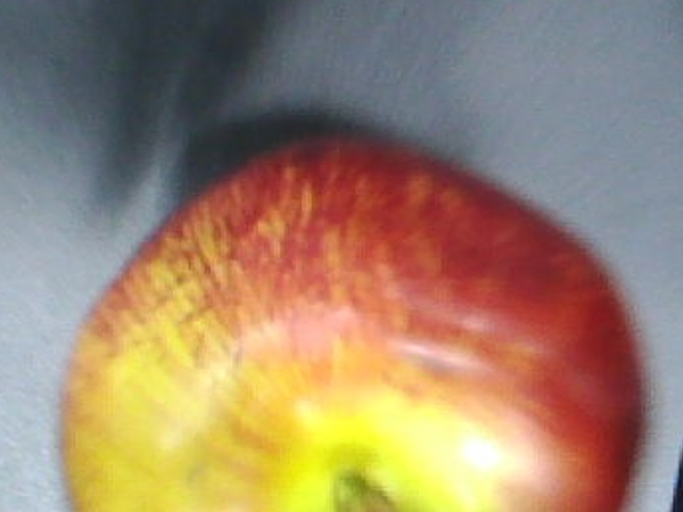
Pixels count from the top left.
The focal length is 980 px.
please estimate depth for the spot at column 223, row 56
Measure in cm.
Close to 16.7 centimetres.

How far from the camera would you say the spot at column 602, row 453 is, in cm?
Approximately 11.0 centimetres.

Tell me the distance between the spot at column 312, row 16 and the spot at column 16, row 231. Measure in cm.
Around 6.4 centimetres.

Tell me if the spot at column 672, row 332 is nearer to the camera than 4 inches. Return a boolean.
False

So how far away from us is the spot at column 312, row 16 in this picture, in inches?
That's 6.5 inches.

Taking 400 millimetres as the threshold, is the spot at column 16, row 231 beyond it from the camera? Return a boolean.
False

